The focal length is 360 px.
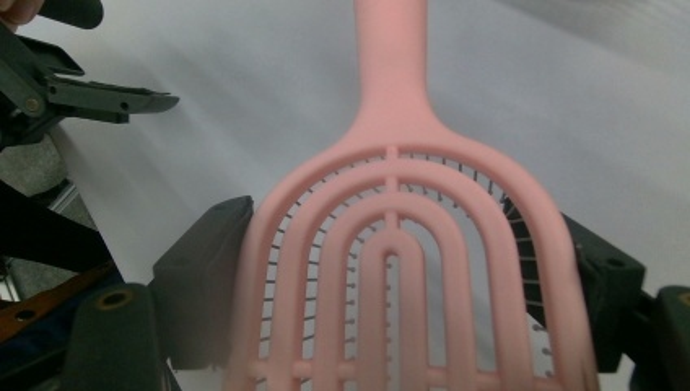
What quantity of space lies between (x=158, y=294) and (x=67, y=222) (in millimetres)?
507

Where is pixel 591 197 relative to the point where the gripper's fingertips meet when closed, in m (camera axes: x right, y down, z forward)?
(0.111, -0.005, 0.057)

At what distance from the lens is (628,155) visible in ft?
0.557

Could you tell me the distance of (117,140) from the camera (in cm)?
27.6

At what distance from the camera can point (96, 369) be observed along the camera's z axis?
0.160ft

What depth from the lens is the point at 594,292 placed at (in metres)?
0.066

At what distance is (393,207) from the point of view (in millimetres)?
71

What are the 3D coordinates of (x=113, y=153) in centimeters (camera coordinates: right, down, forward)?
(-18.1, -3.2, 27.4)

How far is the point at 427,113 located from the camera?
0.269ft

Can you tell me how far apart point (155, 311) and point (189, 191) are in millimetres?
190

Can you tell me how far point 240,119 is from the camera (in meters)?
0.245

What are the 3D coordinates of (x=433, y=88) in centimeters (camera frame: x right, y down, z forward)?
(5.3, -6.3, 20.9)

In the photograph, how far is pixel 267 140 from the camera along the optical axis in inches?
9.18

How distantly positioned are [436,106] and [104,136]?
258 millimetres

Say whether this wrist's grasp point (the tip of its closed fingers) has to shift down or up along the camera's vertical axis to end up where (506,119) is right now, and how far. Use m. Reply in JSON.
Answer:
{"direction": "up", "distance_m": 0.047}

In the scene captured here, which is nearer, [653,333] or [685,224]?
[653,333]

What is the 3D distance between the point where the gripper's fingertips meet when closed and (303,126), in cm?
13.1

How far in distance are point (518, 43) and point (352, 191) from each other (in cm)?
18.1

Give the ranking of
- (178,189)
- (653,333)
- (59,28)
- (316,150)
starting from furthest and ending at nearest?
(59,28), (178,189), (316,150), (653,333)

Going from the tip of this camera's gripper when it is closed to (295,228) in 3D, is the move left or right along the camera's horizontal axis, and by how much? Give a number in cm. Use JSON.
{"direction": "left", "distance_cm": 1.9}

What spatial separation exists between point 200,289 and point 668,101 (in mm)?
222

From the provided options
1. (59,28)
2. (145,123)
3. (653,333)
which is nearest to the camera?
(653,333)

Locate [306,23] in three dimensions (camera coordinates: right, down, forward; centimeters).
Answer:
(-2.7, -12.2, 25.2)

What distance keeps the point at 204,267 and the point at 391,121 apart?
0.166 ft

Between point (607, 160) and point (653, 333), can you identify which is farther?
point (607, 160)

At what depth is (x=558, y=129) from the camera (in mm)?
183

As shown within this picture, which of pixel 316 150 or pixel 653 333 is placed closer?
pixel 653 333
